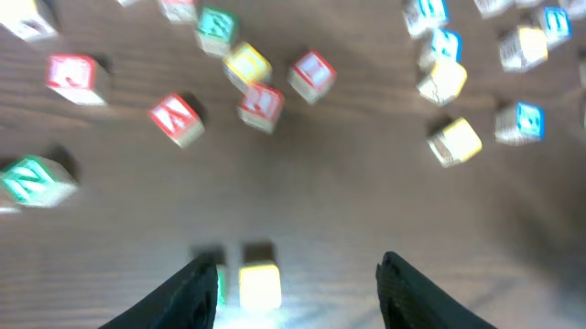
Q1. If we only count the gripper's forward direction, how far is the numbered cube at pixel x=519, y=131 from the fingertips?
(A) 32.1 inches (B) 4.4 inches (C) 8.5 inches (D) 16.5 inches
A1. C

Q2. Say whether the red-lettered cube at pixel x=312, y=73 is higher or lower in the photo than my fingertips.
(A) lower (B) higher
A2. B

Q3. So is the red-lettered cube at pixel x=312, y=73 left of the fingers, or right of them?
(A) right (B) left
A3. A

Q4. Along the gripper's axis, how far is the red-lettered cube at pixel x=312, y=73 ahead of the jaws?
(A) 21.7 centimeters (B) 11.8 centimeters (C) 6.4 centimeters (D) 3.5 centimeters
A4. A

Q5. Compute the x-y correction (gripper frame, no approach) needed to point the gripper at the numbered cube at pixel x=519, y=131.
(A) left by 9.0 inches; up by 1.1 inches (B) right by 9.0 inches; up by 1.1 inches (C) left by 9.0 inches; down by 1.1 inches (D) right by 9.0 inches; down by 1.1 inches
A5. D

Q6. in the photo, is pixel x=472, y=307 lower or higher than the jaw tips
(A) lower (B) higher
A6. A

